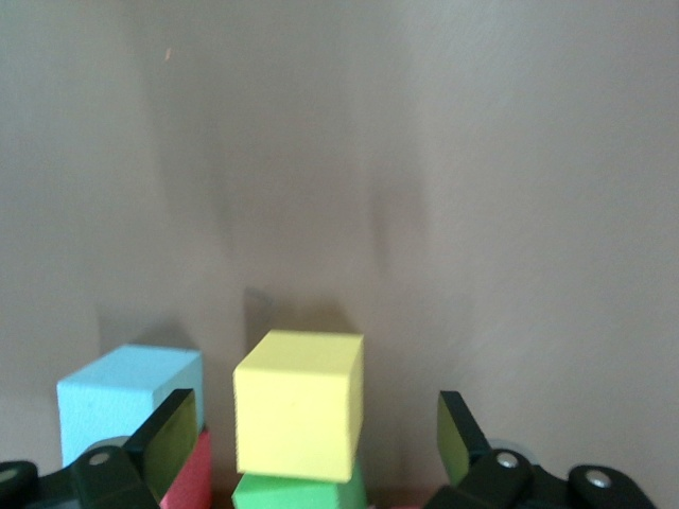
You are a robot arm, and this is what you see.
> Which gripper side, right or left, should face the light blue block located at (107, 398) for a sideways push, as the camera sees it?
left
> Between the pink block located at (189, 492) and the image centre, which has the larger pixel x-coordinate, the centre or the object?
the centre
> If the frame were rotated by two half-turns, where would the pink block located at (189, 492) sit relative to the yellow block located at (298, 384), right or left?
left
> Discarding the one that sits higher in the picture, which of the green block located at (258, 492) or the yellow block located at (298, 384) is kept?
the green block
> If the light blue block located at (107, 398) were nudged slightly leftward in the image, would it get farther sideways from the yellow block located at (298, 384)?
yes
